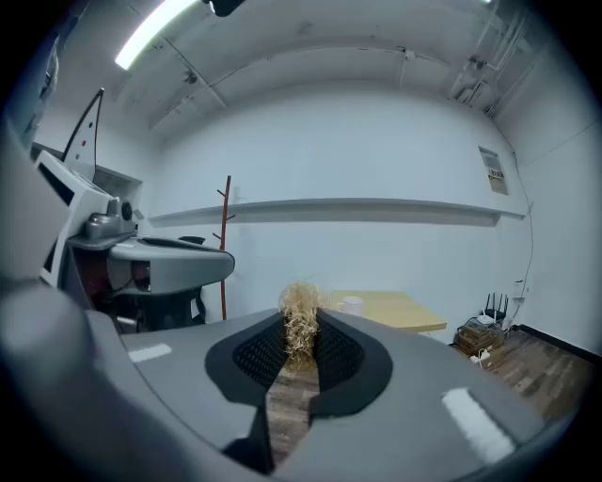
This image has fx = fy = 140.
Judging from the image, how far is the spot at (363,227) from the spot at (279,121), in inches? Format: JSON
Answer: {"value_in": 52.7}
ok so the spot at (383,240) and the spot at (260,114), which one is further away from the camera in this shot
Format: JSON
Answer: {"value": "spot at (260,114)"}
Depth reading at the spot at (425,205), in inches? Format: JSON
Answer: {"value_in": 39.2}
